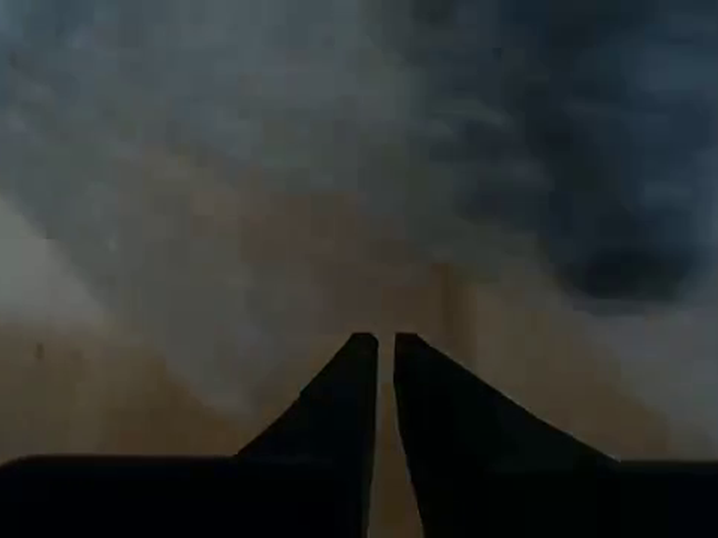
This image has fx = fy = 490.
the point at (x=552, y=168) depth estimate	148 mm
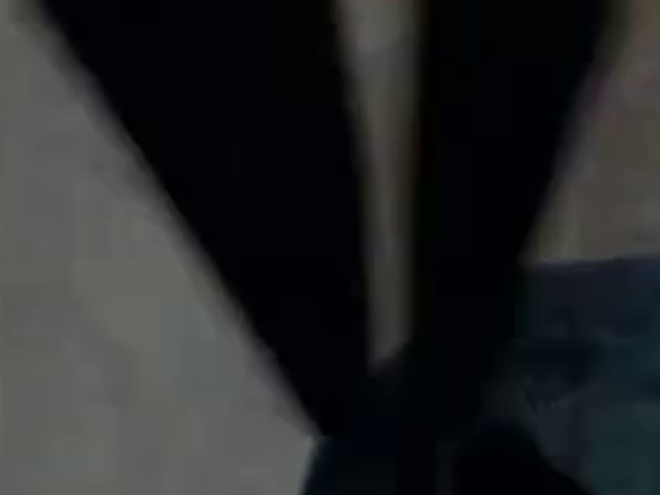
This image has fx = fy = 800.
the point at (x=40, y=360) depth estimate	206 mm
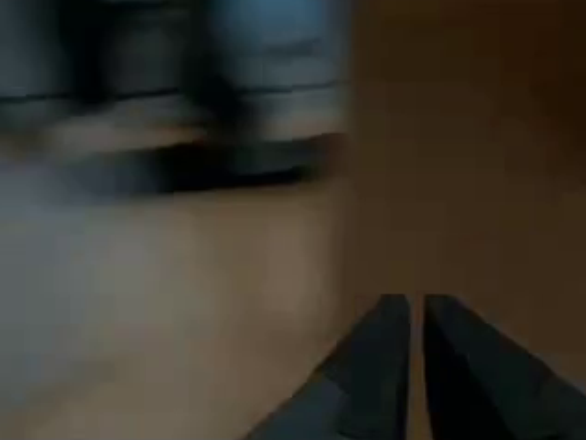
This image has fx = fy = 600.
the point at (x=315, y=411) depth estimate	62 mm
